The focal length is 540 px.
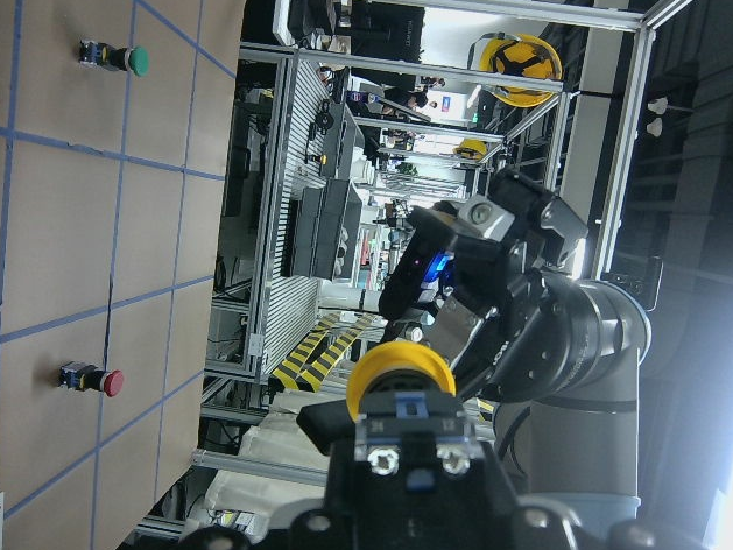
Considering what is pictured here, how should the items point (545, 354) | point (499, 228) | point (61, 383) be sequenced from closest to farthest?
point (499, 228)
point (545, 354)
point (61, 383)

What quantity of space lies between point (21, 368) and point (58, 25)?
43.0cm

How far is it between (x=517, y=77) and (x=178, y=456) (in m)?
1.561

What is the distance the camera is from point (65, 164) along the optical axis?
71.4 cm

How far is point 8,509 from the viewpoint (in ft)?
2.292

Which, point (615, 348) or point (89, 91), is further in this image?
point (89, 91)

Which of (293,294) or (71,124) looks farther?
(293,294)

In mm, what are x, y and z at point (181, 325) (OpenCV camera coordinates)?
(-405, 111, 1182)

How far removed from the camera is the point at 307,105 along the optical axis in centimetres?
213.2

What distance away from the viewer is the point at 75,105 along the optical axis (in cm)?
71.2

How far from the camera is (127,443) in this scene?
1.010 metres

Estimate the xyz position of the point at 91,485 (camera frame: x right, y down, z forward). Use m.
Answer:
(-0.459, 0.351, 0.899)

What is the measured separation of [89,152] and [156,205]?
0.231m

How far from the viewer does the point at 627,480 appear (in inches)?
14.62

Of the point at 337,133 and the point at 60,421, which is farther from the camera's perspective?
the point at 337,133

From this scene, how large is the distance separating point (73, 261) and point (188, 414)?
646 millimetres

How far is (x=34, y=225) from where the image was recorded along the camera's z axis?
2.199 ft

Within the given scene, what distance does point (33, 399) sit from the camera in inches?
28.24

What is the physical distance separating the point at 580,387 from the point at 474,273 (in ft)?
0.581

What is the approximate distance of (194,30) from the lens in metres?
1.026

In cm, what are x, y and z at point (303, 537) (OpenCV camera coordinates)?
(-1.3, 5.2, 10.7)

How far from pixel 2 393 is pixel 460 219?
67.1 centimetres

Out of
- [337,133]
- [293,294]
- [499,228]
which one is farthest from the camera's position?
[337,133]
